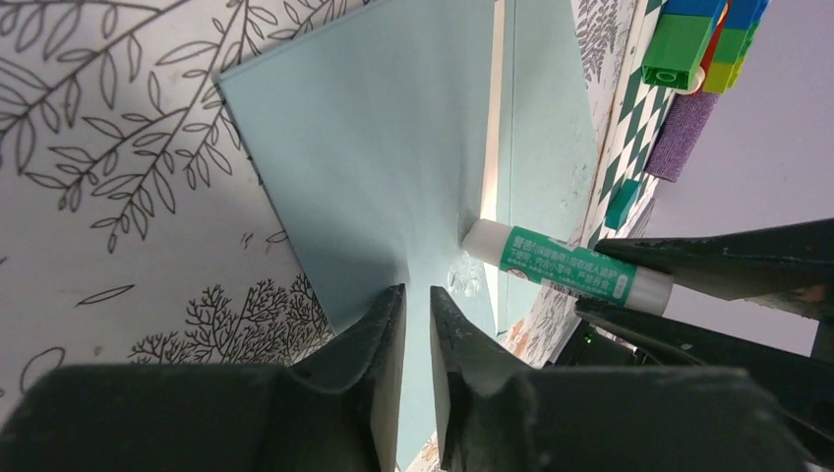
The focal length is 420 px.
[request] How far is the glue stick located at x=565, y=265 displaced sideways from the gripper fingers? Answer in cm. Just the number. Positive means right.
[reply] +5.7
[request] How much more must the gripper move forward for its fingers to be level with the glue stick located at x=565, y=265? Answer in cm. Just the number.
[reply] 1.2
